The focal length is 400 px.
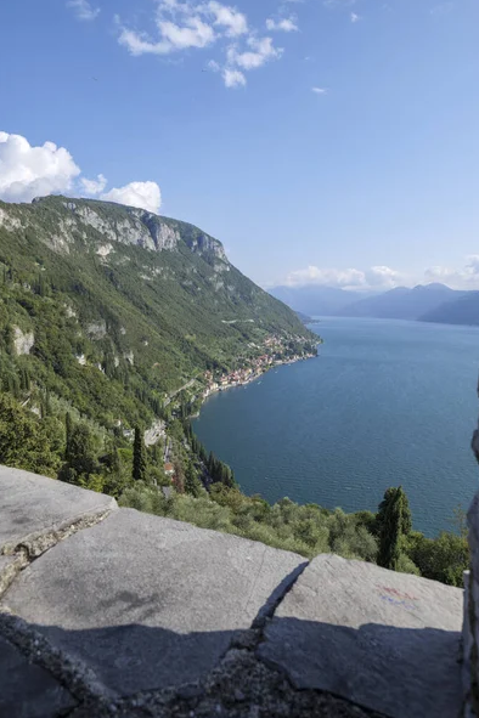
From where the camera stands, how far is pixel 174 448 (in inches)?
2889

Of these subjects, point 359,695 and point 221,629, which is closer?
point 359,695

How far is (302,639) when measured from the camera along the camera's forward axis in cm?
279

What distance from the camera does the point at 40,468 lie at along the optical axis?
19.7 metres

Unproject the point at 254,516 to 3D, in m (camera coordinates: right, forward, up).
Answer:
(0.86, 22.71, -9.09)

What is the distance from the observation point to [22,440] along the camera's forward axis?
20.0 metres

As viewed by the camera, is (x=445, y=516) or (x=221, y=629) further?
(x=445, y=516)

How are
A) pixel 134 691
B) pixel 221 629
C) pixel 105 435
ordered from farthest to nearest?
pixel 105 435, pixel 221 629, pixel 134 691

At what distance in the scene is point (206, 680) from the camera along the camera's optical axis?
8.18ft

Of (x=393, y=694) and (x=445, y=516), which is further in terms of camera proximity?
(x=445, y=516)

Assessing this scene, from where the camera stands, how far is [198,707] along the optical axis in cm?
231

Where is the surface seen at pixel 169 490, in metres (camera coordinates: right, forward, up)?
(-5.74, 32.75, -10.91)

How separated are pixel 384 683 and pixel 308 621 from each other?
24.2 inches

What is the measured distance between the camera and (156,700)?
7.73ft

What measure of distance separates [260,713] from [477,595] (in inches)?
55.1

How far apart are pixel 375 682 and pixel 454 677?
546 mm

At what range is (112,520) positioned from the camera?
4416 mm

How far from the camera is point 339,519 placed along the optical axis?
24.2 m

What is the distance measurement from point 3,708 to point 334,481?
5360 cm

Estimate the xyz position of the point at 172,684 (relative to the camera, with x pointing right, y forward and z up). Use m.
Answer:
(-0.42, 2.46, -2.02)

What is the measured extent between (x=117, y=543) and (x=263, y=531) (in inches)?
559

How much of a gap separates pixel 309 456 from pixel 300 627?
6069 centimetres

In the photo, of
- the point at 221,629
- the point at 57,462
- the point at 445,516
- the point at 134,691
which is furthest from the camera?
the point at 445,516
